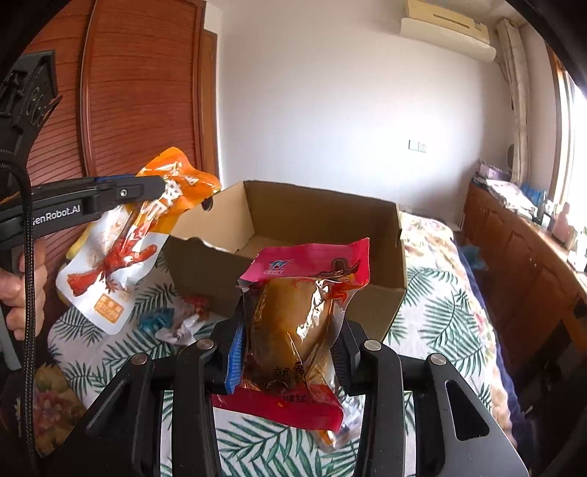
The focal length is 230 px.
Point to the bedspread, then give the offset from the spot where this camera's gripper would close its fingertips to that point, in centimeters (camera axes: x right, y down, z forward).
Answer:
[436,312], offset (23.5, 7.3, 16.1)

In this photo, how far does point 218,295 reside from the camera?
27.1 cm

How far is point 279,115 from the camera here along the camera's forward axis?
6.004 ft

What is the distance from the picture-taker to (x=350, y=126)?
169.5 centimetres

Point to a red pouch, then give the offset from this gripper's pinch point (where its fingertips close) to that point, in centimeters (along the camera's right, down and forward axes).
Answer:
(301, 323), offset (0.4, -0.5, -4.5)

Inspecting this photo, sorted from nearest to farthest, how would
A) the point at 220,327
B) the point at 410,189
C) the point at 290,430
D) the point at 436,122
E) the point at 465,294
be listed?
the point at 220,327
the point at 290,430
the point at 465,294
the point at 436,122
the point at 410,189

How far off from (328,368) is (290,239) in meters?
0.38

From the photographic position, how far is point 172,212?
165mm

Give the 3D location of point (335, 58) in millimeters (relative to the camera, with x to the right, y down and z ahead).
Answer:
(408, -1557, 1407)

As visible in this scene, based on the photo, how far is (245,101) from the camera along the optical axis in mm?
1837

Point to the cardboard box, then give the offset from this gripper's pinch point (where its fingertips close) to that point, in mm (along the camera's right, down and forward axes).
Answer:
(323, 219), offset (65, -80, 286)

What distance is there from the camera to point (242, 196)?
1.449 ft

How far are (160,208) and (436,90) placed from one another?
2.14 meters

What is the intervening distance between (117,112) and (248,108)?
151.3cm

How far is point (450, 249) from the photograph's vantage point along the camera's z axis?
91.3 centimetres

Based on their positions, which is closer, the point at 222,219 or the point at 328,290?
the point at 328,290

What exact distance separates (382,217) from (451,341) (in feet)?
0.78

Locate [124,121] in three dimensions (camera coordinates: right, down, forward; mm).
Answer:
(-674, -504, 649)

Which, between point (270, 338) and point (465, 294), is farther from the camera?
point (465, 294)

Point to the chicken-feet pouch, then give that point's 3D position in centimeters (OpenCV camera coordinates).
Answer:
(121,241), at (-12.2, -0.1, 13.3)

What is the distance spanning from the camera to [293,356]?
0.252 feet
